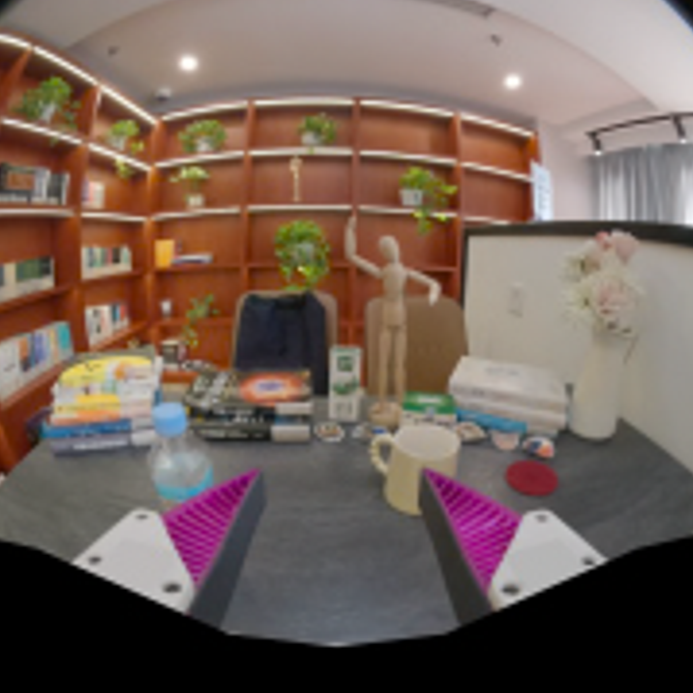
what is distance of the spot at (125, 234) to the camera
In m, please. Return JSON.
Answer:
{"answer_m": 2.231}
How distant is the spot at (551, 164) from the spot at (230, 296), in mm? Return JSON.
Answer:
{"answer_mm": 2940}
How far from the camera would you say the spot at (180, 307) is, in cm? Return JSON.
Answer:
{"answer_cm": 263.6}
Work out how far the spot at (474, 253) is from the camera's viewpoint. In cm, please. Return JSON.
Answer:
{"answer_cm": 135.0}
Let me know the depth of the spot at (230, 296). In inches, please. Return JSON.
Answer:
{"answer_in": 104.1}
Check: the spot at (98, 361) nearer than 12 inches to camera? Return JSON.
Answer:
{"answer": false}
